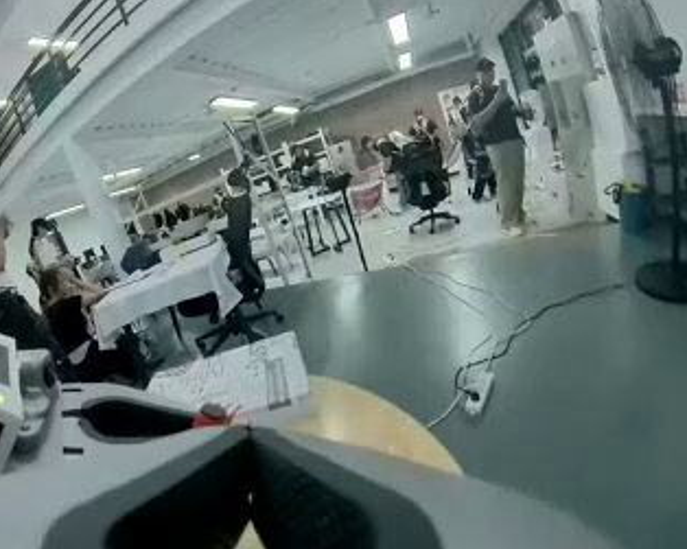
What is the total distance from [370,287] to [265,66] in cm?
345.8

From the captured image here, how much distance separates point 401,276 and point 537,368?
52.77 inches

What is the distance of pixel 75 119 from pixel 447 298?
388.8cm

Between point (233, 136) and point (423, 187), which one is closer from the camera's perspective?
point (233, 136)

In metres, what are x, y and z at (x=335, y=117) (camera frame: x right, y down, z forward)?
(-0.049, -2.716, 5.454)

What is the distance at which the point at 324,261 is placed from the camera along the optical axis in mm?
4045

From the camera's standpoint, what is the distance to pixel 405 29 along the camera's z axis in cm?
351.2

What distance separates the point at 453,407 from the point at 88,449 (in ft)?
4.268

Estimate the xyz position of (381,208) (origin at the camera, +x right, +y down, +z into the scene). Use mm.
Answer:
(647, -1077, 5515)

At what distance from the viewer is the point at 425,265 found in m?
2.606

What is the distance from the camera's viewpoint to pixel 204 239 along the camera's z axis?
1836 millimetres

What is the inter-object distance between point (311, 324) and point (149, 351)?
55.14 inches

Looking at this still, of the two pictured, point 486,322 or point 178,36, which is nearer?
point 486,322

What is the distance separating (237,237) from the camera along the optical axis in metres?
1.958

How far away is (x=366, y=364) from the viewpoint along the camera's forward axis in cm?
164.6

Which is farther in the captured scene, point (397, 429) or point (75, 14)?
point (75, 14)

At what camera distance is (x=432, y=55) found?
509.6 cm

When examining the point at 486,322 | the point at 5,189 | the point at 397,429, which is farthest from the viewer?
the point at 5,189

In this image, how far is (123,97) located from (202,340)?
2.569m

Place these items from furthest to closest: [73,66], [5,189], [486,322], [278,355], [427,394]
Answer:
[5,189] > [73,66] > [486,322] > [427,394] > [278,355]

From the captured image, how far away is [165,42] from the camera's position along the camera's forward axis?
214.7 cm

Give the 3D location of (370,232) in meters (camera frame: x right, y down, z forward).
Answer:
(0.393, -0.585, 4.743)

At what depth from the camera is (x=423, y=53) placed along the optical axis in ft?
16.758
